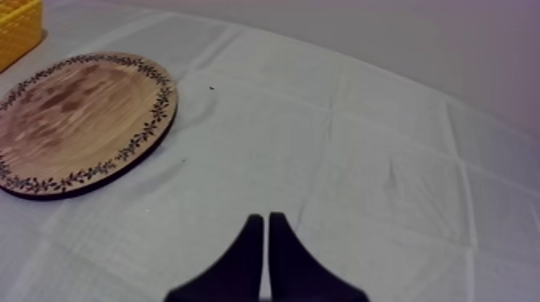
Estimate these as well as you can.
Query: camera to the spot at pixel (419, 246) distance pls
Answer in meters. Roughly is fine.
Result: 0.32m from the camera.
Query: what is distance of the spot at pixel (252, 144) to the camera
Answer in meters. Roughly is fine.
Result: Somewhere near 0.37m.
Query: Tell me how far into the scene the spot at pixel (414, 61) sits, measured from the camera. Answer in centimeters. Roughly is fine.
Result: It's about 57cm away.
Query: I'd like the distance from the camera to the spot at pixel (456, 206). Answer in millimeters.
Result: I'd estimate 370mm.
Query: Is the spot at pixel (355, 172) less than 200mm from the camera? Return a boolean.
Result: False
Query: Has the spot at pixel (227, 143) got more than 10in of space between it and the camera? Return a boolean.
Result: True
